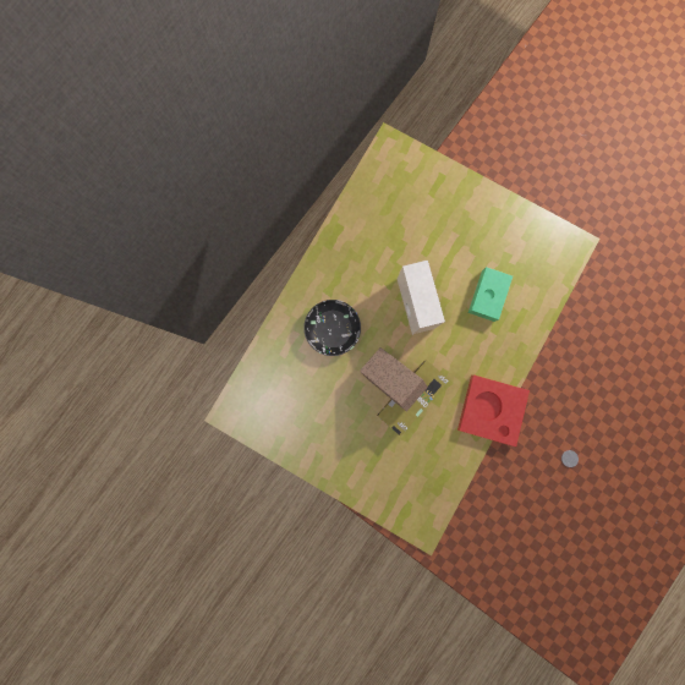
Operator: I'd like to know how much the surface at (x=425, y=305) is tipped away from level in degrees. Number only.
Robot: 0
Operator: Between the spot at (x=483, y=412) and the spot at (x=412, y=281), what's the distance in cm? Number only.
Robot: 22.4
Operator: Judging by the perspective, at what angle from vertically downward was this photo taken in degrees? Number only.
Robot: 6
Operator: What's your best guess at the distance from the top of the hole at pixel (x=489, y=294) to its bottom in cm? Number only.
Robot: 0.5
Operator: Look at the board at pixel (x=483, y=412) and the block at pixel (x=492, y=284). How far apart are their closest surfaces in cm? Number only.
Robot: 8.8
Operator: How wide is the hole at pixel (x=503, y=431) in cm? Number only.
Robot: 1.7
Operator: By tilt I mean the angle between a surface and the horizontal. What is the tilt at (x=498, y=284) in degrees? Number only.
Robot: 1
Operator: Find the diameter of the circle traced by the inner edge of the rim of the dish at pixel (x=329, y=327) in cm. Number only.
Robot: 8.3
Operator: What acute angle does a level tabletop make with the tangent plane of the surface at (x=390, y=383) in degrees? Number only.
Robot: 29
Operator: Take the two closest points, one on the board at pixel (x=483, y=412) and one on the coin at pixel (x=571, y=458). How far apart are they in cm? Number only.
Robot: 7.4
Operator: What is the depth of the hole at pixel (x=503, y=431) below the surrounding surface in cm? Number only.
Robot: 0.8
